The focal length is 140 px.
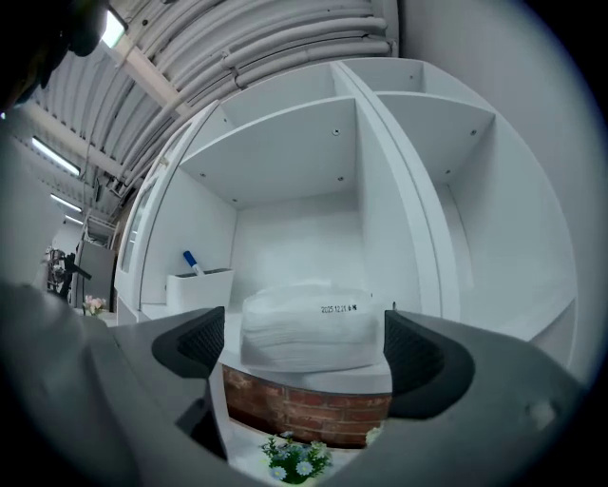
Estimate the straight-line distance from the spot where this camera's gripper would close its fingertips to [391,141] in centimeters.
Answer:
17.8

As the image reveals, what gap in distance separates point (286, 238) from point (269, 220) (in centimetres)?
8.3

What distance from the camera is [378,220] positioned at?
0.564ft

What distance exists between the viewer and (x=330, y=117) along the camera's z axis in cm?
18.2

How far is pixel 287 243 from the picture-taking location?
37.6 centimetres

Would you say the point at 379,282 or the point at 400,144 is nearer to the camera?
the point at 400,144

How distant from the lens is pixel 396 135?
0.358 ft

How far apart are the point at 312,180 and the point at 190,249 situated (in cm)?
33.3

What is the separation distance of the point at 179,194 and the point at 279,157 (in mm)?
243

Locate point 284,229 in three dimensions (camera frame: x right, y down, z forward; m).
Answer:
(-0.050, -0.032, 0.390)

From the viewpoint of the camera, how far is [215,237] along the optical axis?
1.193ft

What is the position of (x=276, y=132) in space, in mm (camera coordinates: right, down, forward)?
(-44, -187, 210)

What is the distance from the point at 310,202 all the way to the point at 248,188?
0.563 ft

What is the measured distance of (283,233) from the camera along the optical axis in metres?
0.39

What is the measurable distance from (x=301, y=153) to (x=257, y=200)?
8.21 inches

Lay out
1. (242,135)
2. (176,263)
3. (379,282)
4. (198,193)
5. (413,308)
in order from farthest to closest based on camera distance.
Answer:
(198,193) > (176,263) > (242,135) > (379,282) > (413,308)

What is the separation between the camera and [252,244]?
0.41 metres

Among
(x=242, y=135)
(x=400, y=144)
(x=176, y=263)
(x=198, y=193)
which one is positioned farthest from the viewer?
(x=198, y=193)

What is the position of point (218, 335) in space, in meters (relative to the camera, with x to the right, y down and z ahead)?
(-0.048, 0.053, 0.066)

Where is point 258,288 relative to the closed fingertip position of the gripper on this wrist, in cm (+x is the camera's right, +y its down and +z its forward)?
(-11.0, 7.4, 26.0)

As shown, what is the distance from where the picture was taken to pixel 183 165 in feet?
0.83

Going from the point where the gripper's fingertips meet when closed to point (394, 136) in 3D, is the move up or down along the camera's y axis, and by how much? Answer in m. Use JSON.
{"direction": "up", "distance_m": 0.158}

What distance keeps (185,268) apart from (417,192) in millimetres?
408

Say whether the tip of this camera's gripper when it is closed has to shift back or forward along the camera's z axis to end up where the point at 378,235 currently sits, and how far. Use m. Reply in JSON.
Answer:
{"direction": "forward", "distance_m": 0.076}

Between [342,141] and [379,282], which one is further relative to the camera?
[342,141]

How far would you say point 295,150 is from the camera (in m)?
0.25

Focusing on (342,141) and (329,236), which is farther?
(329,236)
